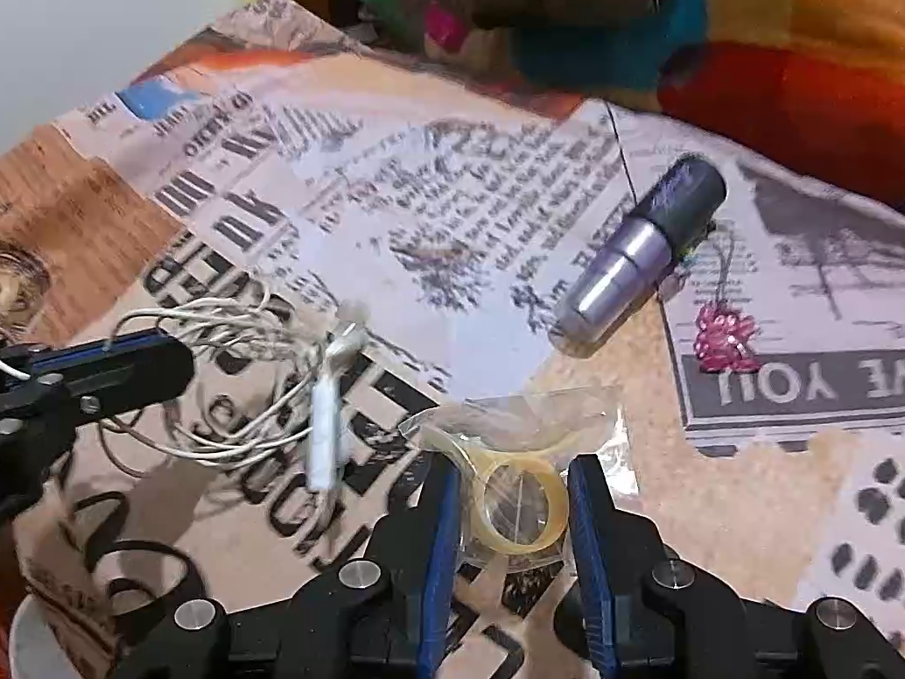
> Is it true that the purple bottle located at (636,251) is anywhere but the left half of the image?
yes
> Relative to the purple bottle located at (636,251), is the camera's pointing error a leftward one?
yes
